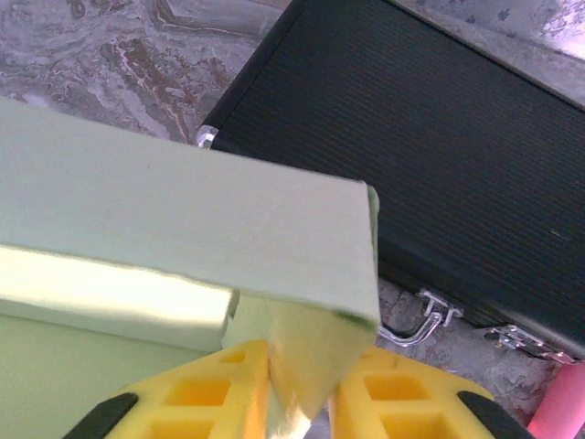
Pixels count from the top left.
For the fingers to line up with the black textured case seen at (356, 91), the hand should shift 44 mm right.
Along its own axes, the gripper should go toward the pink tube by 185 mm right and 157 mm down.
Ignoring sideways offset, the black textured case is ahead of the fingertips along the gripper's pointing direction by 193 mm.
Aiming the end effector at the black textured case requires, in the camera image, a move up.
